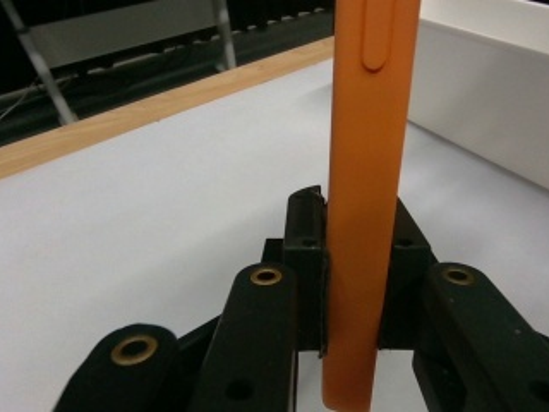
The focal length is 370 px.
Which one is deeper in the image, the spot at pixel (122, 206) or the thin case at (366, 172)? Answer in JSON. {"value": "spot at pixel (122, 206)"}
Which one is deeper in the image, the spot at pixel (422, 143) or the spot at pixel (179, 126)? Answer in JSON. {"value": "spot at pixel (179, 126)"}
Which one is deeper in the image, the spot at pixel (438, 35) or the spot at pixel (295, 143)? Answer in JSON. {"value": "spot at pixel (295, 143)"}
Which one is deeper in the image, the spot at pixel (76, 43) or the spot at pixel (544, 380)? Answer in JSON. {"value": "spot at pixel (76, 43)"}
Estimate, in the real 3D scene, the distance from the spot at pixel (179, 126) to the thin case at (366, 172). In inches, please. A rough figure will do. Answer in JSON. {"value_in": 13}
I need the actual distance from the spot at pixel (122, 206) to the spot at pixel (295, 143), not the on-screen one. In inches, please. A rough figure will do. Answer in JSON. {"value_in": 6}
